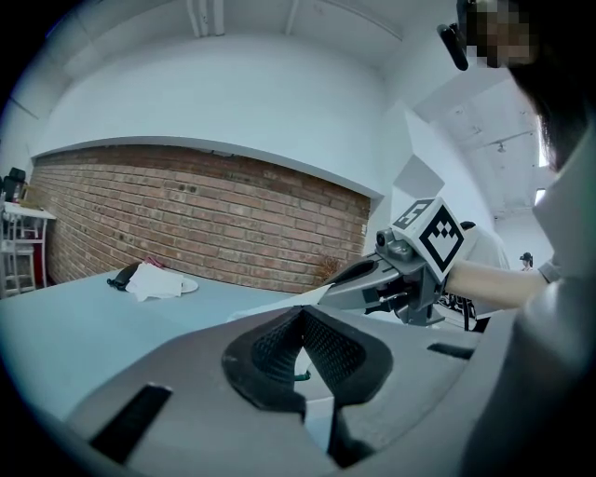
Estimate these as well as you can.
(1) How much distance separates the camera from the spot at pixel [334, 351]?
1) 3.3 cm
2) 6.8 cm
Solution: 2)
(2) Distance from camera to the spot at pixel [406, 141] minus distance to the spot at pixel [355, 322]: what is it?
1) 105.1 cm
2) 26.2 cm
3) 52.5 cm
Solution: 3)
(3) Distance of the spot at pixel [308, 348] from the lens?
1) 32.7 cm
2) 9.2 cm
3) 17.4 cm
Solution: 2)
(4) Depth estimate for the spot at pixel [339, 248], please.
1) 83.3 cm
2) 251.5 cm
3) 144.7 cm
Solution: 1)
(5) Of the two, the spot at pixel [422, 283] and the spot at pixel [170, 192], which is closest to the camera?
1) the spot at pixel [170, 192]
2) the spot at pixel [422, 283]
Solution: 2)
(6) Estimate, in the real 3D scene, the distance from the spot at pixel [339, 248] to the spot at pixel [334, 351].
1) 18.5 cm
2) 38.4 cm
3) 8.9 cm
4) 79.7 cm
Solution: 4)
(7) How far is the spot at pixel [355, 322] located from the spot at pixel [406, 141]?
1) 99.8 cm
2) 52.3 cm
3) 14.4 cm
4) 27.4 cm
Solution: 1)
